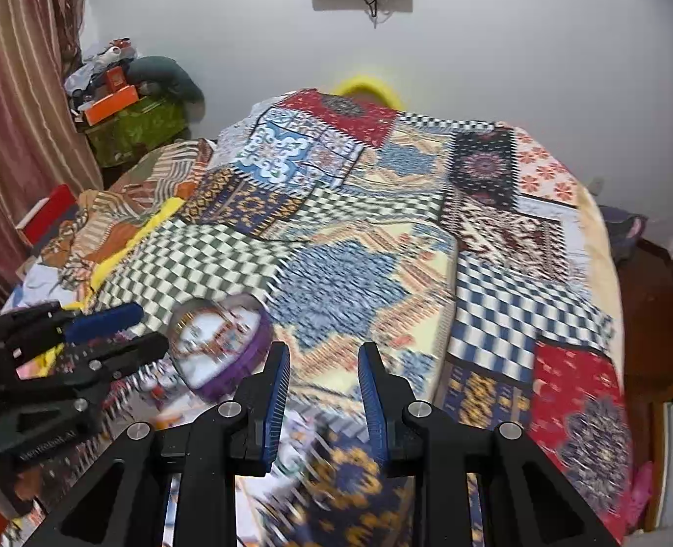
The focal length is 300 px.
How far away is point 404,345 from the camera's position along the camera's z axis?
8.77 inches

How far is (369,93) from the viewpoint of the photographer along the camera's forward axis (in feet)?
3.851

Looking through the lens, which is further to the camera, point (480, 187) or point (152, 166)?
point (152, 166)

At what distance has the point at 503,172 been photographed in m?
0.516

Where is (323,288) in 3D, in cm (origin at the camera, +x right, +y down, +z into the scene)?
(-1.3, 1.4, 29.2)

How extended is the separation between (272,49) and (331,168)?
1.078 meters

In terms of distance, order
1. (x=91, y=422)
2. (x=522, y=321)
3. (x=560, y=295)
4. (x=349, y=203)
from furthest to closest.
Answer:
(x=349, y=203)
(x=560, y=295)
(x=522, y=321)
(x=91, y=422)

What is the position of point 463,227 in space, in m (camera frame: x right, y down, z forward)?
(0.165, -0.060, 0.368)

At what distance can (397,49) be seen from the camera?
99.9 centimetres

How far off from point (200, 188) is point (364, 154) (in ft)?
1.062

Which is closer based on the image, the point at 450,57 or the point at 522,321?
the point at 522,321

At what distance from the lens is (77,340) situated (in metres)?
0.135

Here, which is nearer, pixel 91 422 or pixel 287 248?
pixel 91 422

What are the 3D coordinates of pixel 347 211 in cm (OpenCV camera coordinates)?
(1.6, -9.0, 43.5)

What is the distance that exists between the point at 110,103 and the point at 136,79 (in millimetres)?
178

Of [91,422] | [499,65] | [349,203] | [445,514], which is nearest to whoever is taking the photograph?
[445,514]

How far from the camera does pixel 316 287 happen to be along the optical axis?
0.295 metres

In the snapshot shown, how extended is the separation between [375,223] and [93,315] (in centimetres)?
31.0

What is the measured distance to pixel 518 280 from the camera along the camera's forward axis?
0.299 meters

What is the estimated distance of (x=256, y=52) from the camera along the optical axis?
1132 millimetres

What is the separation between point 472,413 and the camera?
0.649 ft

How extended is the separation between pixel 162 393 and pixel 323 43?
1.391 meters
